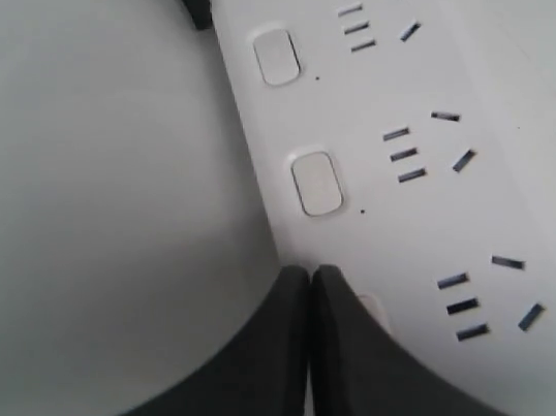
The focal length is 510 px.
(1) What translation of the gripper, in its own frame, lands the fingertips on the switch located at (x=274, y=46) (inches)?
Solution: 0.4 to the left; 2.4 up; 2.1 forward
